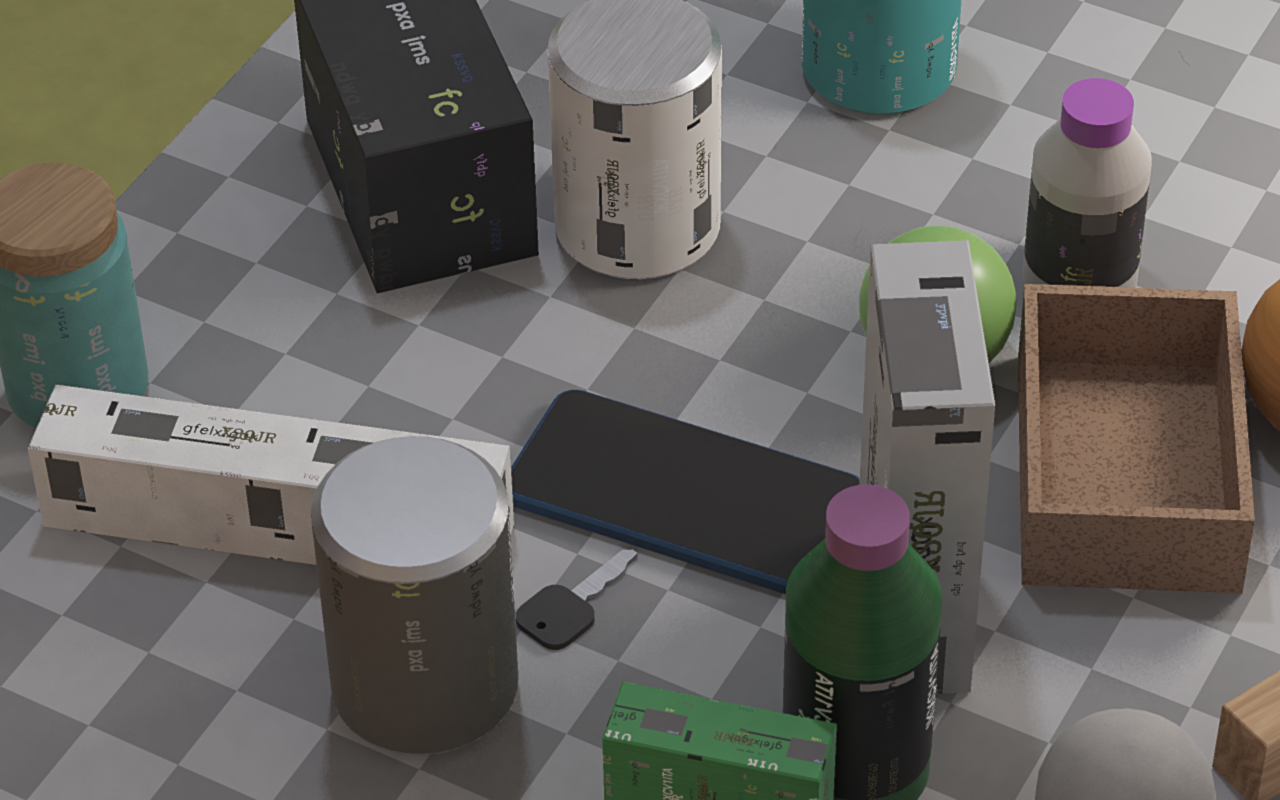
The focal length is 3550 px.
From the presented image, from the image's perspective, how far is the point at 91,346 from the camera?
1.467m

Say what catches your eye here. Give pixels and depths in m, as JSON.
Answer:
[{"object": "bottle", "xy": [866, 645], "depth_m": 1.286}, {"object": "key", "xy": [568, 606], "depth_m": 1.433}]

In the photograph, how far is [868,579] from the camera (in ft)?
4.194

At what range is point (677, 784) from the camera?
4.307ft

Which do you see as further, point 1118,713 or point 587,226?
point 587,226

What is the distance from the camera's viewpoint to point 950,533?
1334 millimetres

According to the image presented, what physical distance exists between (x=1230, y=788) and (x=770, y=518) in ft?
0.722

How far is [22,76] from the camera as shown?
2832mm

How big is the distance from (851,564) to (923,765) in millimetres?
119

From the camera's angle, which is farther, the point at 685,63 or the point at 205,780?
the point at 685,63

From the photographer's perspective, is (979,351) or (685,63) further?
(685,63)

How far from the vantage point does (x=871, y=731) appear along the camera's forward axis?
1319 mm

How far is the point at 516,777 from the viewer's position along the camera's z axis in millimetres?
1377

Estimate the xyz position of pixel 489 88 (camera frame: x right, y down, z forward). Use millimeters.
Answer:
(-65, -135, 1535)

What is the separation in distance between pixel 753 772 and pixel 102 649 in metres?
0.289

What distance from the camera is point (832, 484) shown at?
147.1 centimetres

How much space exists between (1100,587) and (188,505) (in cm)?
37.1

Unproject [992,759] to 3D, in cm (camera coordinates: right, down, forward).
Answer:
(13.7, 14.0, 138.0)
